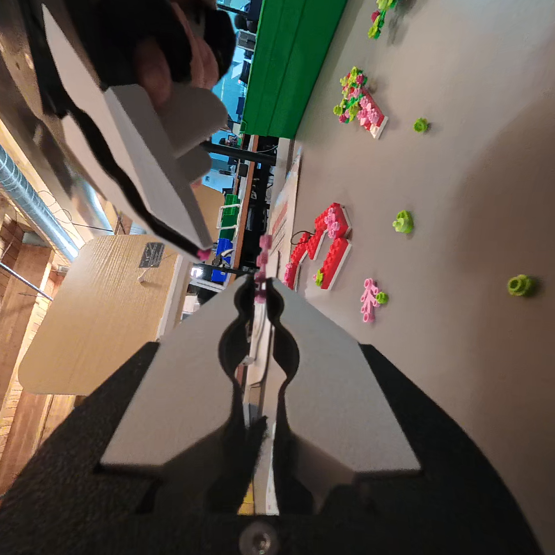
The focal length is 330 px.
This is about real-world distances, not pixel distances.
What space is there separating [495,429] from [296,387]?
0.288 ft

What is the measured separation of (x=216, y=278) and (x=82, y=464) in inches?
97.16

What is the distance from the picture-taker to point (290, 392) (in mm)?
77

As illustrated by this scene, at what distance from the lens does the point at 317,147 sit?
46.9cm

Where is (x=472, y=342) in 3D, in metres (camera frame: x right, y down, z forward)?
(0.079, 0.028, 0.139)

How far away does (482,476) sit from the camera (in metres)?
0.061

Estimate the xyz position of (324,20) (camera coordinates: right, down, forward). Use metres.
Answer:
(0.058, -0.334, 0.488)

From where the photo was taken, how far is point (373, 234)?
24.9 cm

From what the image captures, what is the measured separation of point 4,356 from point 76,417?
5.104 metres

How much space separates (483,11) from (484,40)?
19mm

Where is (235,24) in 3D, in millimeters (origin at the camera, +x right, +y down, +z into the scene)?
(-635, -3522, 5127)

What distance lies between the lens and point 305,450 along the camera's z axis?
0.065m

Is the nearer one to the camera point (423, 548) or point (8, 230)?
point (423, 548)

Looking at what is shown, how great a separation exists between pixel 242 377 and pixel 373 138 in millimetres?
883

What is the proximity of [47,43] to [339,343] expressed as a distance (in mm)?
168

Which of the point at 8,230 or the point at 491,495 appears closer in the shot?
the point at 491,495

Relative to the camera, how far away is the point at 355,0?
0.435 metres

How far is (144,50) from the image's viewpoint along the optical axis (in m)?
0.144

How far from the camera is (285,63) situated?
533mm

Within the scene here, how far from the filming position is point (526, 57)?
0.502ft
